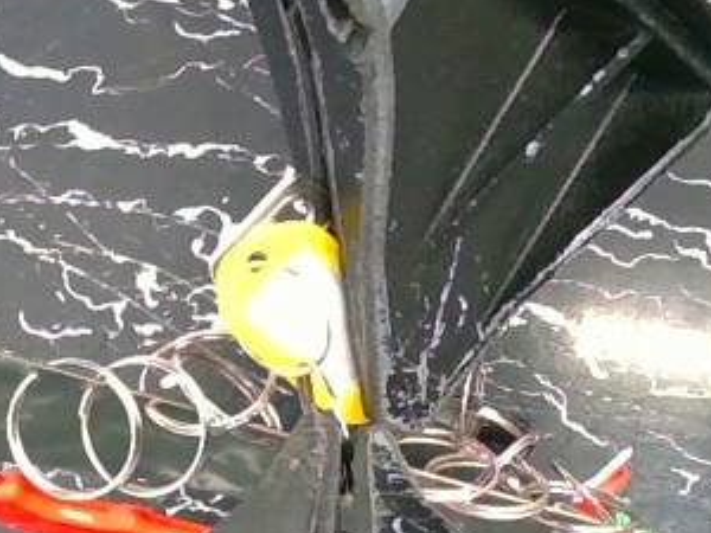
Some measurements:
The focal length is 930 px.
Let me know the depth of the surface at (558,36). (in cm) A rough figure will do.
14 centimeters

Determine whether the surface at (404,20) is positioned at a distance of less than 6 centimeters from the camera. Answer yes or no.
No

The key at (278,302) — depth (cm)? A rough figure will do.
15 centimeters

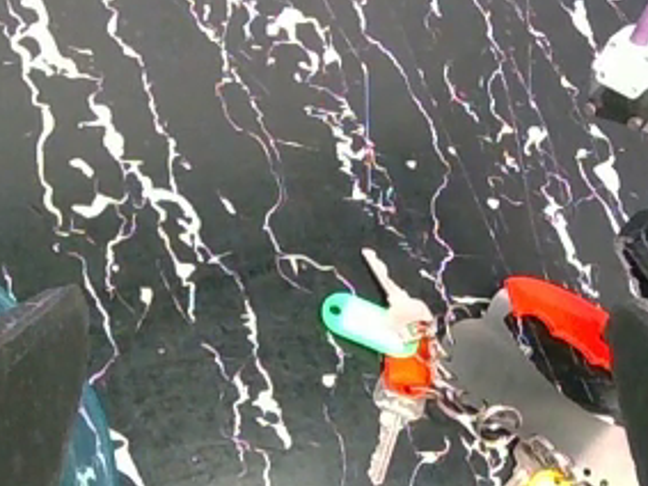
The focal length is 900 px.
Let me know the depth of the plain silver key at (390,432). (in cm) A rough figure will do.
41 centimeters

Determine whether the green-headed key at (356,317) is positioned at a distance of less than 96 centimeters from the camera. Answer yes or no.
Yes

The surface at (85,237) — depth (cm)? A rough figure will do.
41 centimeters

